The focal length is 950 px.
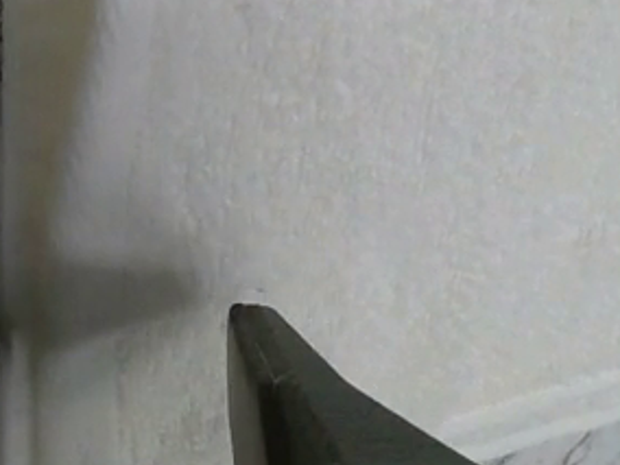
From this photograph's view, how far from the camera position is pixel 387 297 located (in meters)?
0.188

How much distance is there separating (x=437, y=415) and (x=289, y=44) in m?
0.100

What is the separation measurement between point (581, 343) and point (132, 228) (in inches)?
5.01

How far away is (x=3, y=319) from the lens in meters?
0.146

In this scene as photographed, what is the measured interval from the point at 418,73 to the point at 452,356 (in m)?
0.069

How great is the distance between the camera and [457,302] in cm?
20.0

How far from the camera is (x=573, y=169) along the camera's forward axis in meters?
0.202

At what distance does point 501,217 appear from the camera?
0.196 m

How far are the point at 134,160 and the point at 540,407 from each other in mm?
135

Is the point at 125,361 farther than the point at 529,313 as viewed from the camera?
No

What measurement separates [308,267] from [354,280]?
0.012m

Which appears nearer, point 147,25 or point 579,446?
point 147,25

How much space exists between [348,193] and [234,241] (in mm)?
23

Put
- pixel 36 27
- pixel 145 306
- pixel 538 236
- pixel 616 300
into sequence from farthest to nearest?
pixel 616 300
pixel 538 236
pixel 145 306
pixel 36 27

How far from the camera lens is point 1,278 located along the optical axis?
0.472ft

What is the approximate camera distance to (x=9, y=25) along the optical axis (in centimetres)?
12.6

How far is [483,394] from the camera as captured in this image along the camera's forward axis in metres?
0.221

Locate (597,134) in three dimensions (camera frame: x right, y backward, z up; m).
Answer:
(0.057, -0.201, 0.020)

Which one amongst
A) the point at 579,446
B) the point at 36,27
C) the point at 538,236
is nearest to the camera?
the point at 36,27

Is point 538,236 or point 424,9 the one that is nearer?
point 424,9

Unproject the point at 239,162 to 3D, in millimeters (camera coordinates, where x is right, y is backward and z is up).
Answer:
(-12, -154, 11)

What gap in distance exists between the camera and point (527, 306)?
0.215m

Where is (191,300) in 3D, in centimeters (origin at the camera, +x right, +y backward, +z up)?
(-2.1, -16.1, -1.2)
